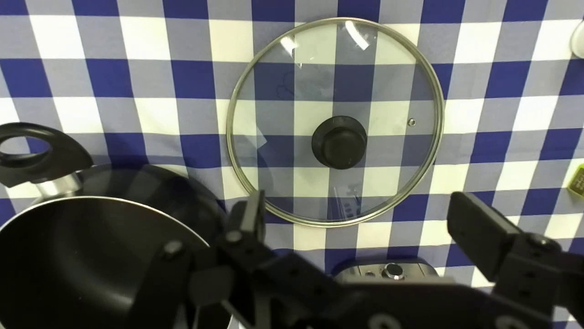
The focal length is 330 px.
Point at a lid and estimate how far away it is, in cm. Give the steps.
Location: (335, 124)
Opposite edges: (227, 117), (442, 127)
Span in pixels = sqrt((442 - 227)^2 + (127 - 117)^2) = 215 px
Physical span: about 24.6 cm
Distance from the camera = focal length * physical span / span in pixels = 330 * 24.6 / 215 = 37.8 cm
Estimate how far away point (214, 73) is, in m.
0.356
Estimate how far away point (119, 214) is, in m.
0.409
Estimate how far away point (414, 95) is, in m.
0.376
